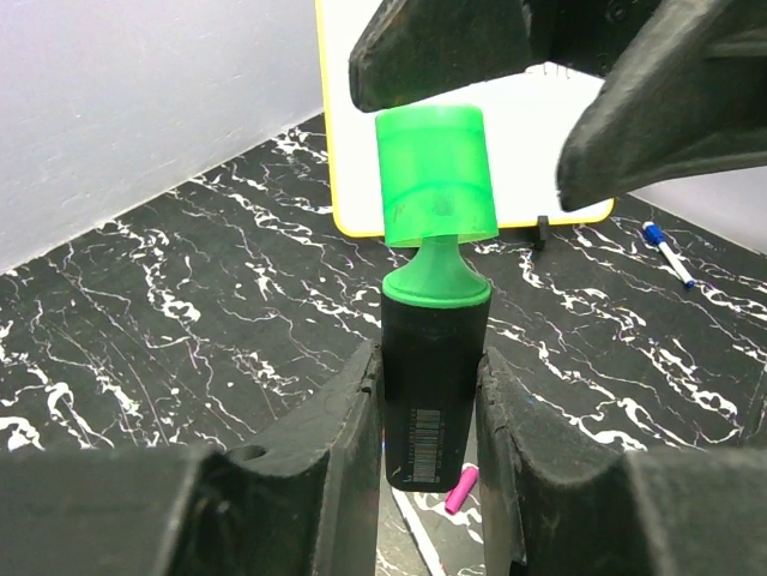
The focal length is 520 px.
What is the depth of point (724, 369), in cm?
55.3
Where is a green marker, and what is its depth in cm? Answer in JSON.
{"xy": [432, 141], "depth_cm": 11.3}
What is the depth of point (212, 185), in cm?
67.5
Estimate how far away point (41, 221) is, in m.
0.56
